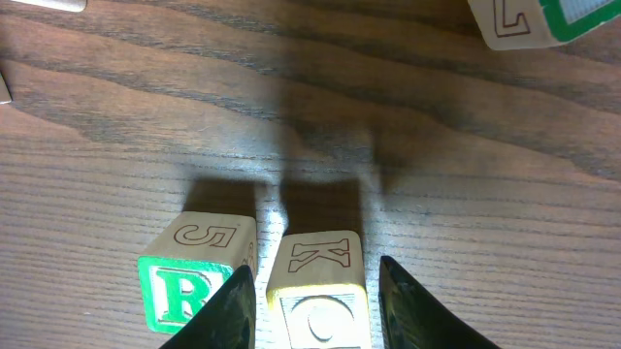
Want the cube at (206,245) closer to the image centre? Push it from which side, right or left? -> left
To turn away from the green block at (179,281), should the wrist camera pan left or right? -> right
